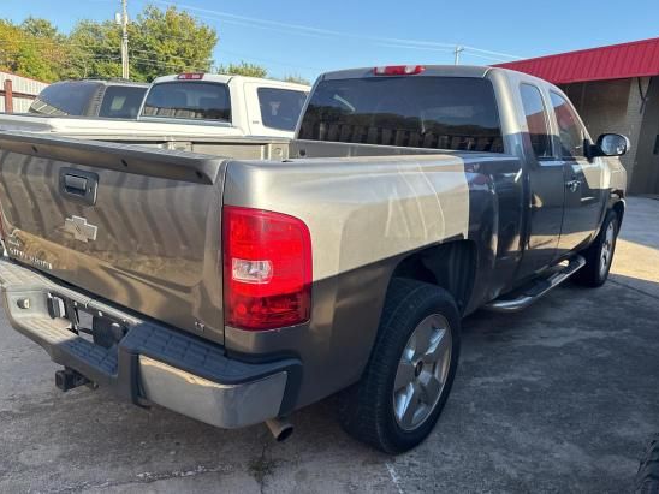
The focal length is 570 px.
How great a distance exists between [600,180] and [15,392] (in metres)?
4.90

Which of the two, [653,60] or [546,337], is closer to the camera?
[546,337]

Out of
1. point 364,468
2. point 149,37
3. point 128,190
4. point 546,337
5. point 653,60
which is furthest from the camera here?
point 149,37

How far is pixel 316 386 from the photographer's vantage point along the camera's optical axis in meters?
2.30

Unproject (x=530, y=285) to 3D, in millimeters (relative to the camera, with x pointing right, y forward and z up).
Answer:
(1580, 4462, -302)

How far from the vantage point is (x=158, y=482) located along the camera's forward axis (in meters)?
2.63

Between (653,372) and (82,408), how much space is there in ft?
12.5

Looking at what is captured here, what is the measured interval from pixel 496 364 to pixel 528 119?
1729 millimetres

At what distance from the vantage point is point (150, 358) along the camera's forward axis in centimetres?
217

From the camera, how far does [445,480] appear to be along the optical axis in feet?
8.91

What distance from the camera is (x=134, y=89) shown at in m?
9.45

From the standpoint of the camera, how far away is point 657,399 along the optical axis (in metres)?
3.64

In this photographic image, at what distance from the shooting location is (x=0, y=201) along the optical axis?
121 inches

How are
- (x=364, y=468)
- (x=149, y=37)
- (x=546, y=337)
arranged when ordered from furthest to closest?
1. (x=149, y=37)
2. (x=546, y=337)
3. (x=364, y=468)

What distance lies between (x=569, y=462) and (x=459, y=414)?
641mm

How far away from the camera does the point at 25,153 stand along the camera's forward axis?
9.21ft

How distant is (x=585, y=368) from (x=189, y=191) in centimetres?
325

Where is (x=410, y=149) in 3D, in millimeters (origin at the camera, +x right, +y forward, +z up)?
(562, 3952, 674)

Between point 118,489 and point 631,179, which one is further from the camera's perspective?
point 631,179

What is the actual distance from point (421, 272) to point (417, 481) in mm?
1069

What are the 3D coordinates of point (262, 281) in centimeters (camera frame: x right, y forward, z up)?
(-23, 202, -12)

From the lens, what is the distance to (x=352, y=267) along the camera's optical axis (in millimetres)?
2278

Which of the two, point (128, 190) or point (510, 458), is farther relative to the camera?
point (510, 458)
